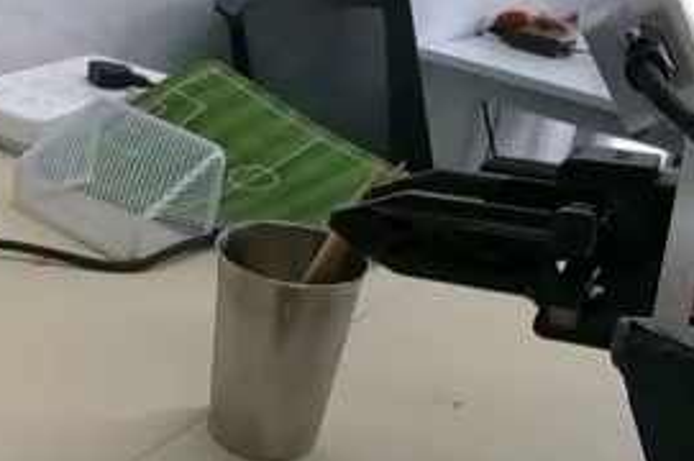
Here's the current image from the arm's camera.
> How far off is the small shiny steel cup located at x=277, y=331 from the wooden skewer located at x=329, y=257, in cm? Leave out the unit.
3.7
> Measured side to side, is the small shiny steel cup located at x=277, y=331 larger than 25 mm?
Yes.
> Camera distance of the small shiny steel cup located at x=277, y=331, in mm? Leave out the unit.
388
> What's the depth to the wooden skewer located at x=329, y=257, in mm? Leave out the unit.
399
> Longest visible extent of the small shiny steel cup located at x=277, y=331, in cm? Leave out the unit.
9.9
